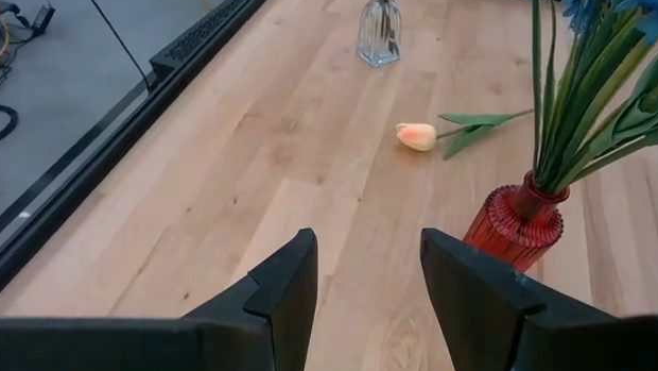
Please report how much more distance separates the camera from the spot at (145, 275) than from the red vase seen at (513, 228). (in cm) Return JSON. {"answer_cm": 8.6}
